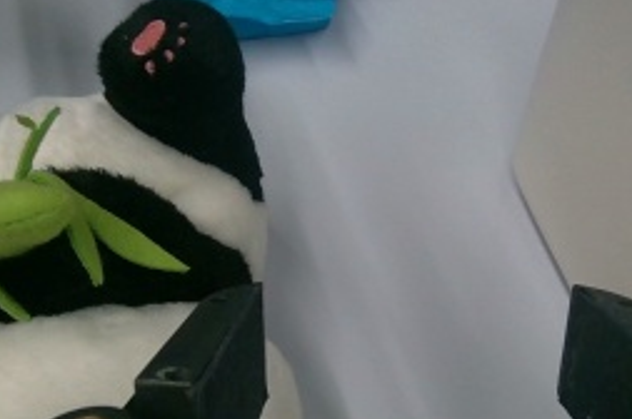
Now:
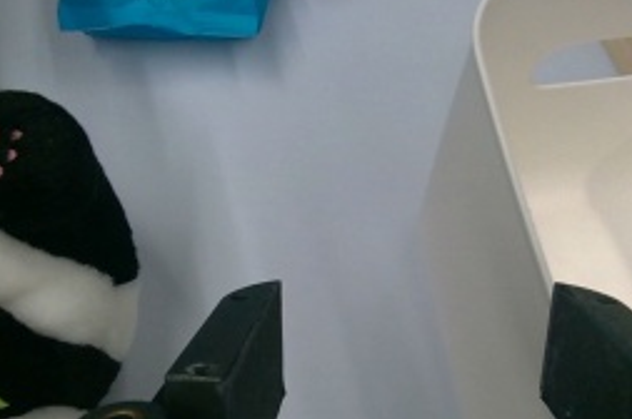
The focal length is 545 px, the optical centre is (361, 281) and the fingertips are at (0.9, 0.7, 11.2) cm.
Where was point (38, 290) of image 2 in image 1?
[193, 189]
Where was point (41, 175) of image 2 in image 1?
[208, 56]
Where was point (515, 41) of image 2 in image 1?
out of view
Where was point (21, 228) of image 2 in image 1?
[177, 128]
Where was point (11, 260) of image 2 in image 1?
[167, 162]
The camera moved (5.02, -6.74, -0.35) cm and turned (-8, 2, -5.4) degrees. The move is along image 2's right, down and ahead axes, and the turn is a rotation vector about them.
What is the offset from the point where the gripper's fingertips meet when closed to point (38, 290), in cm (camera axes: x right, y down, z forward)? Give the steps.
Match in image 1: (193, 189)
Lens distortion: small
Corrected for the turn = (193, 189) rotated by (8, -2, 5.4) degrees = (179, 89)
Shift in y = 89 - 290 = -201 px
Pixels from centre = 89 - 281 = -192 px
Depth = (focal length × move down - pixels from centre × move ahead) / shift = (545 × (-6.74) - (-192) × (-0.35)) / (-201) = (-3673.3 - 67.2) / (-201) = -3740.5 / (-201) = 18.6 cm
Right of the camera = (x - centre x) × depth / focal length = (38 - 361) × 18.6 / 545 = -11.0 cm
Down from the camera = (y - centre y) × depth / focal length = (290 - 281) × 18.6 / 545 = 0.3 cm
Offset = (right, down, depth) - fingertips = (-11.0, 0.3, 18.6) - (0.9, 0.7, 11.2) = (-11.9, -0.4, 7.4) cm
Would the fingertips close on that exact spot? no
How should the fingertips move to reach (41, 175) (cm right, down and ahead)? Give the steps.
Match in image 1: (208, 56)
Lens distortion: small
Corrected for the turn = (208, 56) rotated by (8, -2, 5.4) degrees = (203, -58)
Shift in y = -58 - 175 = -233 px
Pixels from centre = -58 - 281 = -339 px
Depth = (focal length × move down - pixels from centre × move ahead) / shift = (545 × (-6.74) - (-339) × (-0.35)) / (-233) = (-3673.3 - 118.65) / (-233) = -3791.95 / (-233) = 16.3 cm
Right of the camera = (x - centre x) × depth / focal length = (41 - 361) × 16.3 / 545 = -9.6 cm
Down from the camera = (y - centre y) × depth / focal length = (175 - 281) × 16.3 / 545 = -3.2 cm
Offset = (right, down, depth) - fingertips = (-9.6, -3.2, 16.3) - (0.9, 0.7, 11.2) = (-10.5, -3.9, 5.1) cm
Would the fingertips close on that exact spot? no
